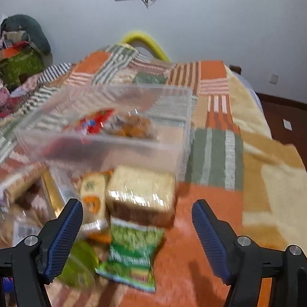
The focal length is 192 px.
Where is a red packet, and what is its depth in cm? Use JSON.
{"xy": [92, 123], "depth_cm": 27.8}
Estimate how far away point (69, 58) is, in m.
1.607
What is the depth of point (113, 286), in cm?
15.3
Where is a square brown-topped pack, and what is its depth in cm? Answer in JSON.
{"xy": [142, 194], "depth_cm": 20.5}
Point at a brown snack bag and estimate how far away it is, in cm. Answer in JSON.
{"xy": [132, 125], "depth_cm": 29.0}
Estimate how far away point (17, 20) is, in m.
1.197
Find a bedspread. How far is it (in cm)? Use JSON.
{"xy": [249, 166], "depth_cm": 25.2}
